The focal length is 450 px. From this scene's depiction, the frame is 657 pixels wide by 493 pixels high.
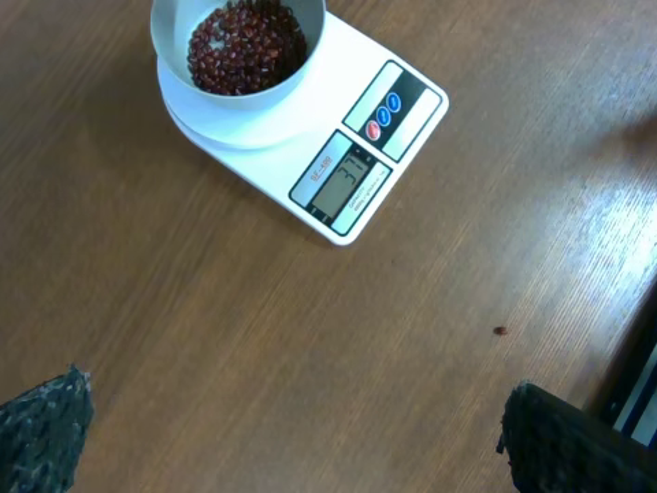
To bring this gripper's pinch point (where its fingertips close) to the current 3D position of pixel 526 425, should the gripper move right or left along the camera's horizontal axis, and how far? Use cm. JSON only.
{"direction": "right", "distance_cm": 4.7}

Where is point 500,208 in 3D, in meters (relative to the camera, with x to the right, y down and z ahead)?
(0.139, -0.031, 0.368)

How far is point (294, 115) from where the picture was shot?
33.9 centimetres

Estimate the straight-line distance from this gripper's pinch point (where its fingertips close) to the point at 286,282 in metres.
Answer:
0.262

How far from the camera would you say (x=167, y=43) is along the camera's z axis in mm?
310

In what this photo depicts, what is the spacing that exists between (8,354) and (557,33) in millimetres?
534

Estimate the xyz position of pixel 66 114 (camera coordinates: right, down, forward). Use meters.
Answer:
(-0.230, -0.116, 0.376)

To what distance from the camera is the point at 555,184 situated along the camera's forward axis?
1.220 ft

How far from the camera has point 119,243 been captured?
358mm

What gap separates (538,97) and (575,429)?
36.9 cm

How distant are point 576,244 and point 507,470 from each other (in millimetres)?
183

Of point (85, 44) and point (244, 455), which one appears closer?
point (244, 455)

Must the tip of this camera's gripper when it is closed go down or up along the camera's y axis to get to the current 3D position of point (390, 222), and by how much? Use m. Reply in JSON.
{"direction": "up", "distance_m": 0.053}

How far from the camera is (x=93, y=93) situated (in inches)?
14.92

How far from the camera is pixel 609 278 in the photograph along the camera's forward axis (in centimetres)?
36.1

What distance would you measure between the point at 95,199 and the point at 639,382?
0.446 m

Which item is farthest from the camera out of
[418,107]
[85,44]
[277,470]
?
[85,44]

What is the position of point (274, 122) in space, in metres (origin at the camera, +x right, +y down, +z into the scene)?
(-0.041, -0.094, 0.335)

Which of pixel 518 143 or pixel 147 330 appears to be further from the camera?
pixel 518 143

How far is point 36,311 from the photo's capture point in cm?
34.8

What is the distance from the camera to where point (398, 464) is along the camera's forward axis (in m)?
0.336

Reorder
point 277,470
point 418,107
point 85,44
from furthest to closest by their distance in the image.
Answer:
point 85,44
point 418,107
point 277,470

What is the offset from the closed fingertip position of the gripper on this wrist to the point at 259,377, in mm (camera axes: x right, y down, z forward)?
(-48, 68, 248)

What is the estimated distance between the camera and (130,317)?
1.145 feet

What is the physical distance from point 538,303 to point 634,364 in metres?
0.078

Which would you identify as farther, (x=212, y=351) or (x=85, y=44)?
(x=85, y=44)

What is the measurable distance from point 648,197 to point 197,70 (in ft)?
1.223
